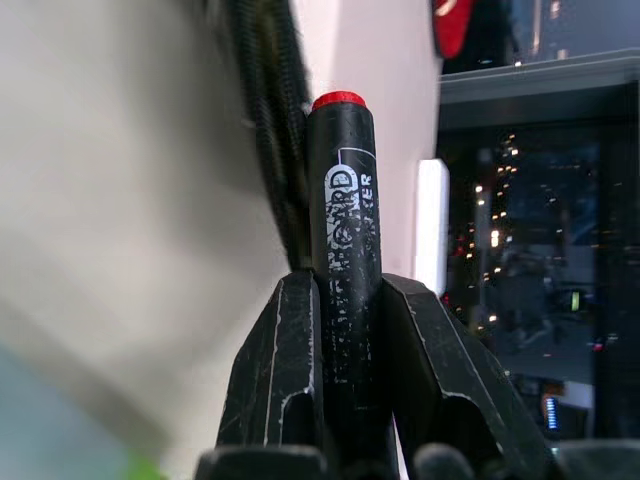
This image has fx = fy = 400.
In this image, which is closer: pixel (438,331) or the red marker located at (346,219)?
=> pixel (438,331)
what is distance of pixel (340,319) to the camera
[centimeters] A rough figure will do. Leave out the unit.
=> 8
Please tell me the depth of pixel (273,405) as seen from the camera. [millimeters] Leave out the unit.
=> 56
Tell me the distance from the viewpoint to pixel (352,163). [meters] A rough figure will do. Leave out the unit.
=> 0.10
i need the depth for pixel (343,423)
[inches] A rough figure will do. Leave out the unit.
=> 3
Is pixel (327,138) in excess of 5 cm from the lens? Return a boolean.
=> True
